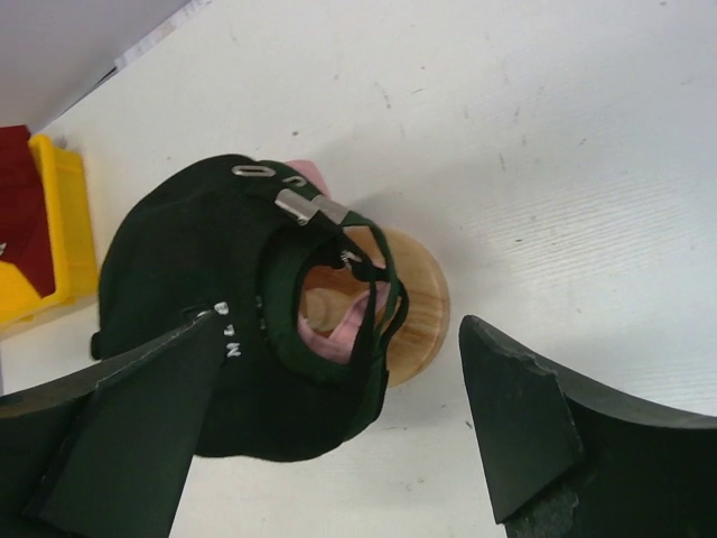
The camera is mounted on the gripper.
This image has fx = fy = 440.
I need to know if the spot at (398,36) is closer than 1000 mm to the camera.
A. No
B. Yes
B

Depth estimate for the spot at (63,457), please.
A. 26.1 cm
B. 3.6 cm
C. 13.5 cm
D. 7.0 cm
D

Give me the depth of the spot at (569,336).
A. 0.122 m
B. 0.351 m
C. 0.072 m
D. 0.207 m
B

